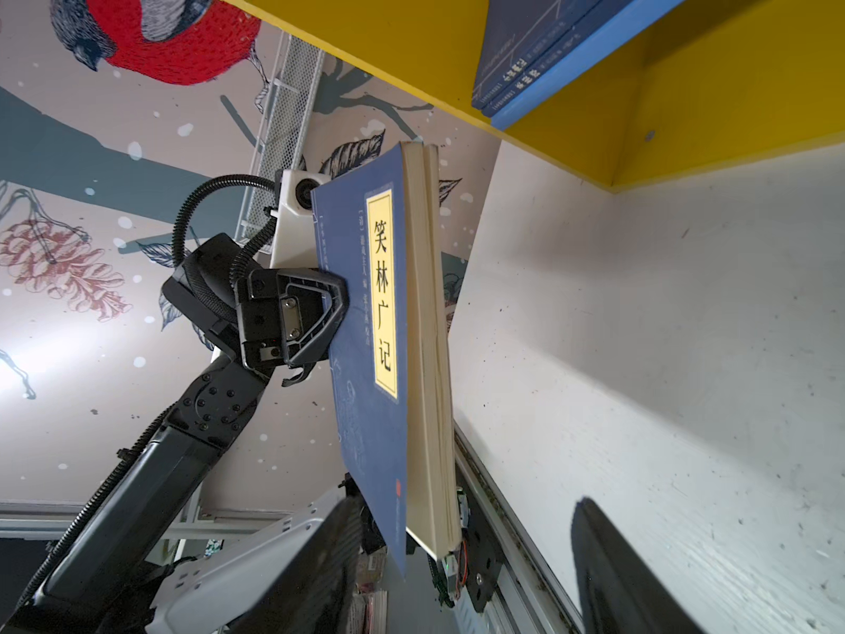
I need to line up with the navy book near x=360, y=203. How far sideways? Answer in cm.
Left: 5.2 cm.
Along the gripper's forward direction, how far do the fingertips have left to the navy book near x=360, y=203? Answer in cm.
12.6 cm.
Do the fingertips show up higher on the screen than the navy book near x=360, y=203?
No.
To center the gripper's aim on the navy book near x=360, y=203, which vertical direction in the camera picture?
Up.
